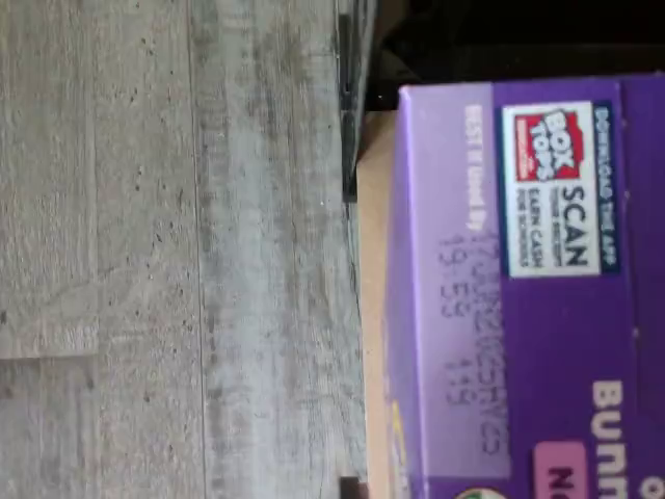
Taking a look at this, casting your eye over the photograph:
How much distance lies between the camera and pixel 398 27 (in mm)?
229

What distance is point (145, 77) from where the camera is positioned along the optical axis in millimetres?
365

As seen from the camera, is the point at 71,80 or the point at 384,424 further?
the point at 71,80

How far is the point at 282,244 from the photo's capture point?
36.1 centimetres

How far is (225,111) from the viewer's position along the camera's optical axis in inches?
14.38

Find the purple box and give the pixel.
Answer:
[520,301]

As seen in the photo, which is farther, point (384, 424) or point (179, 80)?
point (179, 80)

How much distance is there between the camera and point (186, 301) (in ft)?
1.173

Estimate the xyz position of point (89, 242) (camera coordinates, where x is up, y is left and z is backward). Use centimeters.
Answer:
(1.0, 14.3, -35.8)

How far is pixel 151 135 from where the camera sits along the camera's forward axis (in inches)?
14.29

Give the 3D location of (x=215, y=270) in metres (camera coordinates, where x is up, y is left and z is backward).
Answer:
(-0.006, 0.072, -0.359)

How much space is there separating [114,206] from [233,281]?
0.080 metres

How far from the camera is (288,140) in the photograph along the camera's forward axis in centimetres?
36.5

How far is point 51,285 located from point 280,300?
129 mm

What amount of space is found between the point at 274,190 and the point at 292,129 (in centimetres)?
3.7

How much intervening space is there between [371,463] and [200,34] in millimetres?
257

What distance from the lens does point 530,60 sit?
0.779 ft

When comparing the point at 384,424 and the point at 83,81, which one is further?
the point at 83,81
